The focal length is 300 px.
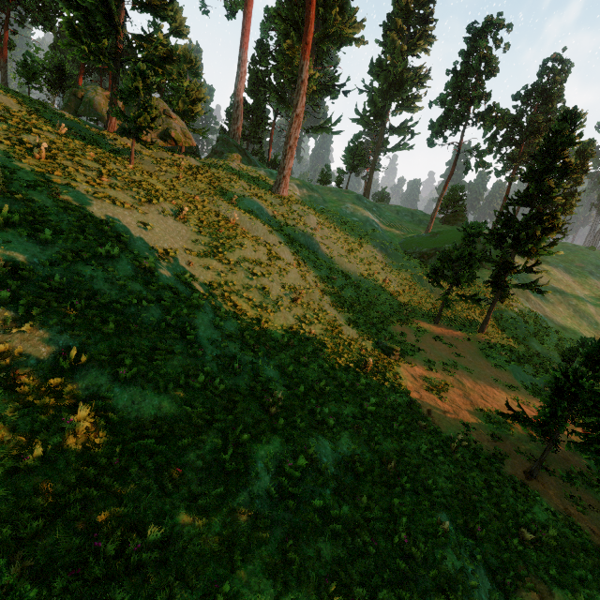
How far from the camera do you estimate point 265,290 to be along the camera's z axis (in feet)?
54.3

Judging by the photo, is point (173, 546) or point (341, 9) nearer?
point (173, 546)

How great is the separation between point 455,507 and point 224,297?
1193 centimetres

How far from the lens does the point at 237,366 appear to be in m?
10.0

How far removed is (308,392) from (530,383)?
705 inches

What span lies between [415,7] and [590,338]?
60537mm

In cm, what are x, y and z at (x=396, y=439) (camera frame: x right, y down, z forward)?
(360, 522, 1125)

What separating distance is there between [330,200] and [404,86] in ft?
86.8

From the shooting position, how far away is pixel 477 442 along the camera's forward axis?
13734 millimetres

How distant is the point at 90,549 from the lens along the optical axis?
4742mm

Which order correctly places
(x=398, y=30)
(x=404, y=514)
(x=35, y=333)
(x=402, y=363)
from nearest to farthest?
1. (x=35, y=333)
2. (x=404, y=514)
3. (x=402, y=363)
4. (x=398, y=30)

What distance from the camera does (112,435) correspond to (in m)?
6.36

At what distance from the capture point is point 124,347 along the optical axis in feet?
26.5

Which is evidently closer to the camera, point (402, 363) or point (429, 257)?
point (402, 363)

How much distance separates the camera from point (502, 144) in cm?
4266

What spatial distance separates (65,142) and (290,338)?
15.7 meters

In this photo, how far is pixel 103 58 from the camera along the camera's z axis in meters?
20.9

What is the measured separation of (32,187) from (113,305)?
6.36 meters

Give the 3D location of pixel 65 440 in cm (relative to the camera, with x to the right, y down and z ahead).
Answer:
(-457, 273, 584)

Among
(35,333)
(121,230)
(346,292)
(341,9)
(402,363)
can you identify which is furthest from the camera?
(341,9)

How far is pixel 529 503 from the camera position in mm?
10648

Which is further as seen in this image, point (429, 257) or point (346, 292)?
point (429, 257)

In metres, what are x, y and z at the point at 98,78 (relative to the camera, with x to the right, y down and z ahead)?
(-49.56, -54.64, 73.94)
